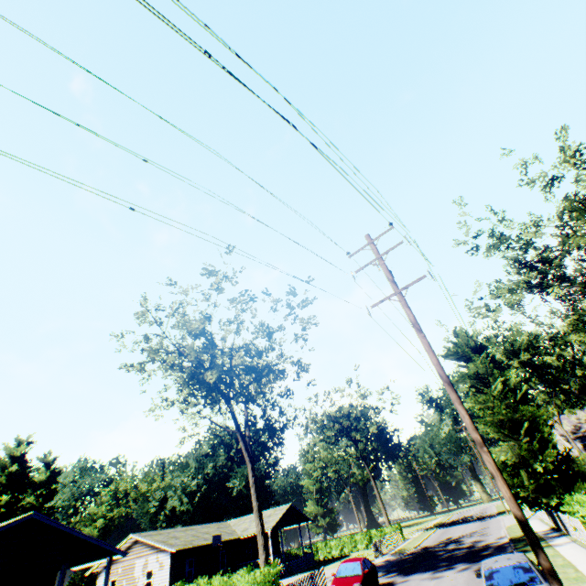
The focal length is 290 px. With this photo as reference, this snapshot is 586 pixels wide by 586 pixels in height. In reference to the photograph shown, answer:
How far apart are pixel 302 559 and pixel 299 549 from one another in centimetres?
852

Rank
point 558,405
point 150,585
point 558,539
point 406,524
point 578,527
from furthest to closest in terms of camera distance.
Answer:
point 406,524
point 558,405
point 150,585
point 558,539
point 578,527

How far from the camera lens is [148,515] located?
170 ft

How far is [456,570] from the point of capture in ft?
57.0

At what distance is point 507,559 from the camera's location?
8984mm

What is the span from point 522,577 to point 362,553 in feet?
126

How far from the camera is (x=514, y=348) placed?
160ft

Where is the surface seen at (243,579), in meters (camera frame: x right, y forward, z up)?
(-2.89, 16.95, -16.56)

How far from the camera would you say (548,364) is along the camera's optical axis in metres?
40.1

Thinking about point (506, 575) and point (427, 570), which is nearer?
point (506, 575)

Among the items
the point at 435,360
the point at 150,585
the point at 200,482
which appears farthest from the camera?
the point at 200,482

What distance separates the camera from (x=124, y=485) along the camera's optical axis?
60.9 meters

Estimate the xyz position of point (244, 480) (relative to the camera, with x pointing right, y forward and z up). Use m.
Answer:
(-8.17, 49.81, -31.83)

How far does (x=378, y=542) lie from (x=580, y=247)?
34443 mm

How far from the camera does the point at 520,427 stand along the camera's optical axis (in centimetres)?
2375

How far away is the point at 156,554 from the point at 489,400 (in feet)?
113

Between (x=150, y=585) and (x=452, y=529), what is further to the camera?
(x=452, y=529)

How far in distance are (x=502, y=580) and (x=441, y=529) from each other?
4510cm

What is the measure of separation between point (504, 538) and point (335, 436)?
31112 millimetres

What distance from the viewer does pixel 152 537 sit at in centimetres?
3011

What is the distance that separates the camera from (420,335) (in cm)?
875

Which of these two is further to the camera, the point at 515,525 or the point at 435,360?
the point at 515,525

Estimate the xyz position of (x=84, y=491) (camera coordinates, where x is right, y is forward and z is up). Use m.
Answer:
(-55.32, 77.81, -52.65)
